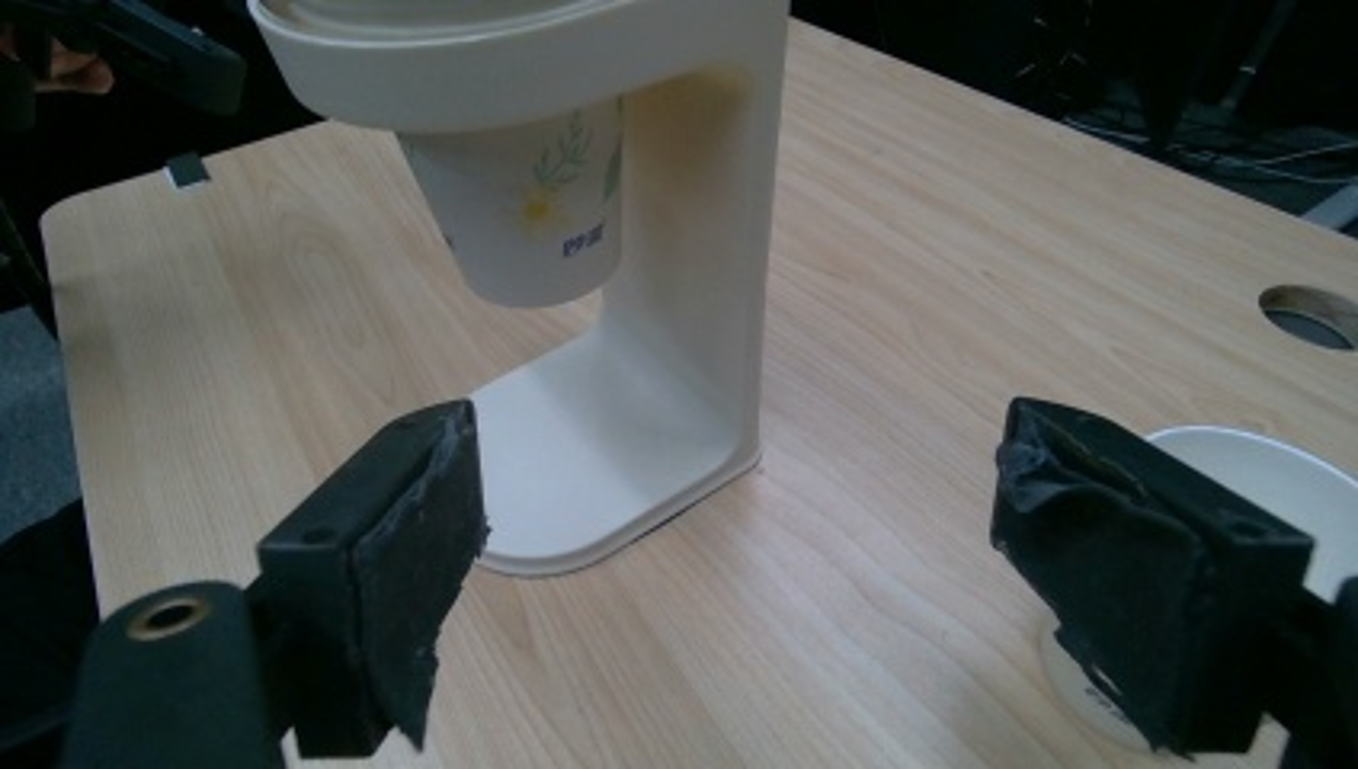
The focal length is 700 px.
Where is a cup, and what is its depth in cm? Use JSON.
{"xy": [520, 184], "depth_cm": 17.5}
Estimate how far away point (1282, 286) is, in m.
0.363
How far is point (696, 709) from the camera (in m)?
0.225
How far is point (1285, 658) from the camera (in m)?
0.062
